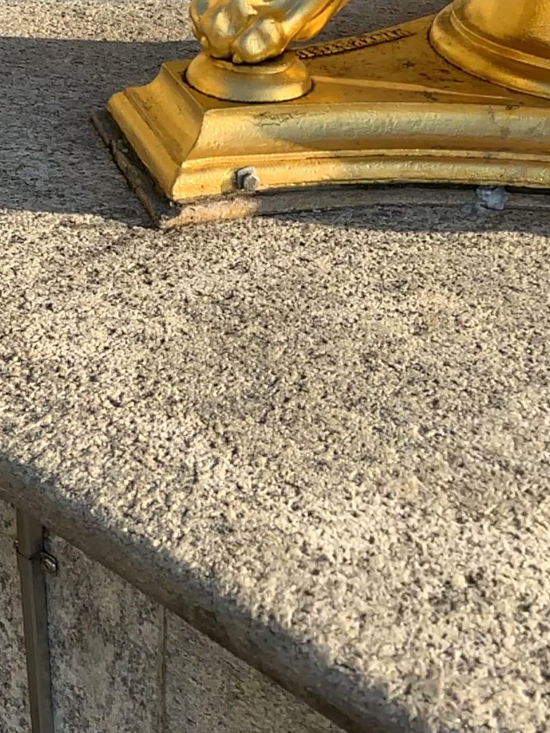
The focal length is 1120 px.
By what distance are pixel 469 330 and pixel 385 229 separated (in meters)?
0.15

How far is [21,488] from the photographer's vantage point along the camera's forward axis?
0.63 m

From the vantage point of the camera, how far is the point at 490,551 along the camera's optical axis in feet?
1.95

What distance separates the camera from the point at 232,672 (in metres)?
0.81

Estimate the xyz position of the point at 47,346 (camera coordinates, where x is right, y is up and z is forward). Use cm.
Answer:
(-15, 1, 73)

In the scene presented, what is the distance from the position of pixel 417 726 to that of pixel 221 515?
0.51ft

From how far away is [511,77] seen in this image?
0.97m

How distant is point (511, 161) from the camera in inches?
36.4

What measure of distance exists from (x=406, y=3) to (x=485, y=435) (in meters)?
0.92

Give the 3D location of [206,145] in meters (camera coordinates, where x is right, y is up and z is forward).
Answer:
(-0.05, 0.18, 0.88)

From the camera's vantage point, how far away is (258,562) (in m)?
0.58

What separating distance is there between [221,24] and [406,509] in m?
0.46

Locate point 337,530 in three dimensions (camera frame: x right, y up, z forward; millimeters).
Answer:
(34, -88, 604)

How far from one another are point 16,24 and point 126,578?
81 cm

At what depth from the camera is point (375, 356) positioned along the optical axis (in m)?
0.74

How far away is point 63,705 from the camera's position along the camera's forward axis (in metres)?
1.00

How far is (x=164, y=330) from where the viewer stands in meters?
0.75
